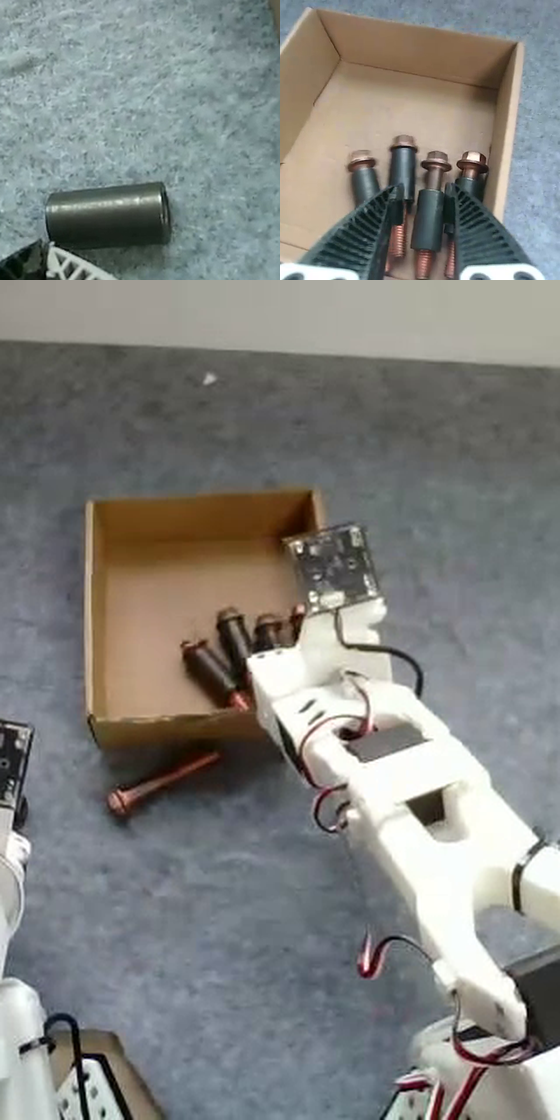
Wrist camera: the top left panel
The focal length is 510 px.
will need to grip the bare sleeve @ (107, 214), how wide is it
1.7 centimeters

Measure longest side of the bare sleeve @ (107, 214).
[A] 1.0 centimeters [B] 0.6 centimeters [C] 3.5 centimeters [D] 1.9 centimeters
C

The bare sleeve @ (107, 214) is how far from the camera?
[A] 20.9 centimeters [B] 31.0 centimeters [C] 14.1 centimeters
C

